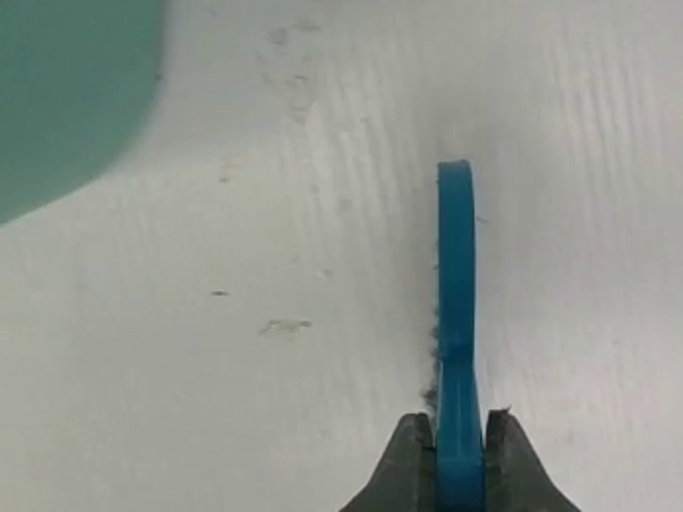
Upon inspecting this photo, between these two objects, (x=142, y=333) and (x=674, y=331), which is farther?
(x=142, y=333)

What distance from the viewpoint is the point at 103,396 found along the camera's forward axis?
1.010 ft

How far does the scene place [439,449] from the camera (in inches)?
4.56

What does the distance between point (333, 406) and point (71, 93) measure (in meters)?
0.131

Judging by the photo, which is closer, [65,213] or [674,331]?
[674,331]

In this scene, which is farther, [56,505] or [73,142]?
[56,505]

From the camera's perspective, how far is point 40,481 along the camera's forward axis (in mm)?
320

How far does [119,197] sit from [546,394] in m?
0.156

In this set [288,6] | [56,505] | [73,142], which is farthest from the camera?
[56,505]

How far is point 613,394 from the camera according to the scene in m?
0.279

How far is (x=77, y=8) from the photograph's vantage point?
28.0cm

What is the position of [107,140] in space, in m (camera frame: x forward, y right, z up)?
(0.287, -0.073, 0.036)

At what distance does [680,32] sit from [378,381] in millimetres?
148

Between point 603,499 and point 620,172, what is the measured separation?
11.7 cm

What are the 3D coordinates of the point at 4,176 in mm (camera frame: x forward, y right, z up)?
(295, -107, 25)

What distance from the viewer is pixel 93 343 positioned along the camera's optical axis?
30.4 cm

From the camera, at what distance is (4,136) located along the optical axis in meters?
0.292

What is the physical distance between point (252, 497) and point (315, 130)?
0.133m

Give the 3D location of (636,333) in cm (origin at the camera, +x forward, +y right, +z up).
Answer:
(27.3, 9.9, -2.6)

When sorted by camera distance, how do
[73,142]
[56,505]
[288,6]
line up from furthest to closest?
[56,505] → [73,142] → [288,6]

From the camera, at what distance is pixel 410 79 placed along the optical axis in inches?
10.54

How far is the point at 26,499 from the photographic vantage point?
0.322 meters

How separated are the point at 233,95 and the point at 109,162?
0.153ft
